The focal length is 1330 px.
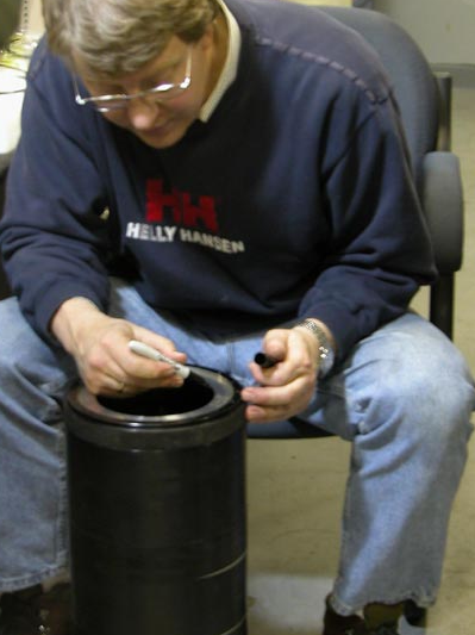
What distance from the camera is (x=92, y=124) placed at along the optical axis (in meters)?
1.69

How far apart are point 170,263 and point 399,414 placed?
0.35 metres

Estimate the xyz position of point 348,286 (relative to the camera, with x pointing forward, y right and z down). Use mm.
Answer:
(1657, 138, -39)

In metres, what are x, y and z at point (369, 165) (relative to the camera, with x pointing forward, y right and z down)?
(1.64, 0.16, -0.19)

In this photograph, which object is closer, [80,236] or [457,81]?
[80,236]

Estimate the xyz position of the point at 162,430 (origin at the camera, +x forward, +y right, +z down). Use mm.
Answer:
(1358, -77, 116)

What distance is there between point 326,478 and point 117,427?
1.07m

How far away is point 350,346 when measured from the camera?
64.1 inches

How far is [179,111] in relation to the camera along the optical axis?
5.10 feet

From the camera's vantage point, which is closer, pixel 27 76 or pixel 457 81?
pixel 27 76

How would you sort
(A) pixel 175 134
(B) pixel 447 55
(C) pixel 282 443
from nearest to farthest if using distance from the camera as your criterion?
(A) pixel 175 134
(C) pixel 282 443
(B) pixel 447 55

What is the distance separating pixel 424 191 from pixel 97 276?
1.55 feet

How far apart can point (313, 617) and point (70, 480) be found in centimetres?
67

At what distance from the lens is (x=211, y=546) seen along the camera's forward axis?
1417 mm

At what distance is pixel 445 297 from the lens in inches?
75.2

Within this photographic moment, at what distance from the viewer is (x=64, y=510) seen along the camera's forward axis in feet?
5.58

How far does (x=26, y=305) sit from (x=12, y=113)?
1.21 ft

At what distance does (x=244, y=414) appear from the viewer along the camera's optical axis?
144 cm

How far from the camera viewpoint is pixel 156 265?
1.70 m

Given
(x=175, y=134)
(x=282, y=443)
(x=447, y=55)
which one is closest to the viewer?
(x=175, y=134)

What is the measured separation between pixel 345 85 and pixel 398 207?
0.16 meters

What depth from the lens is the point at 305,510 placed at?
2.28 metres

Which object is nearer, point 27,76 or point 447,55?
point 27,76
